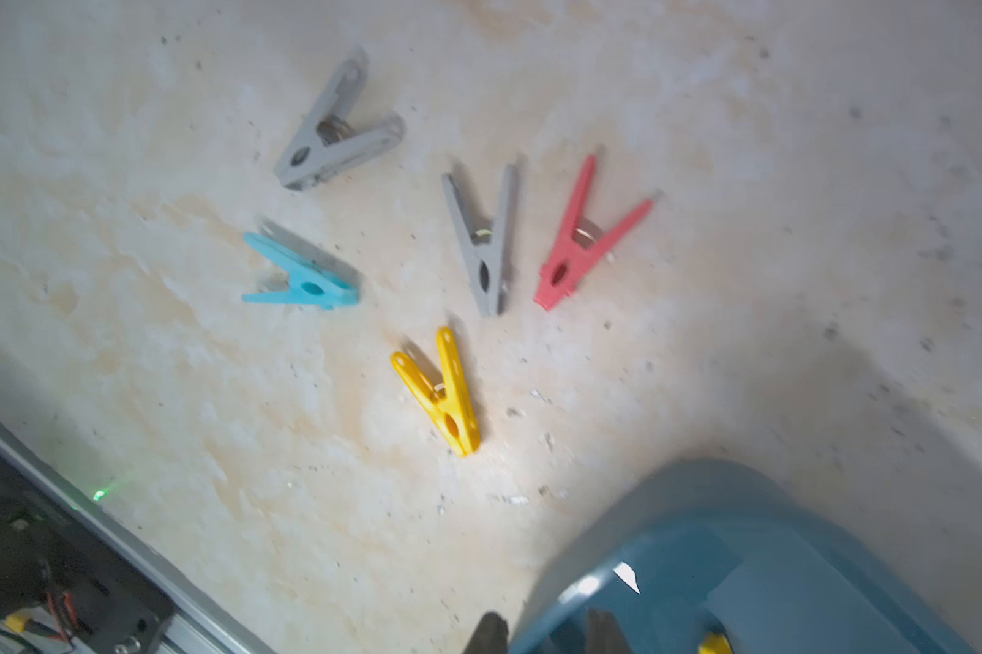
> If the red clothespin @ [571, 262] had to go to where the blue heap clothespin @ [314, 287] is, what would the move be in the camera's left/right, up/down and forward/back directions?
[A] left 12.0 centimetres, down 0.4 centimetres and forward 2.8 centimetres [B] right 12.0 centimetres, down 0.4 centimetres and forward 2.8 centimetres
[A]
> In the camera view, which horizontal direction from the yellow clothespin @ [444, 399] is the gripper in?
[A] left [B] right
[B]
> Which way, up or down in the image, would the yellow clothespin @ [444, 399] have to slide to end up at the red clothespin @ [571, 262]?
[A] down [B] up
[B]
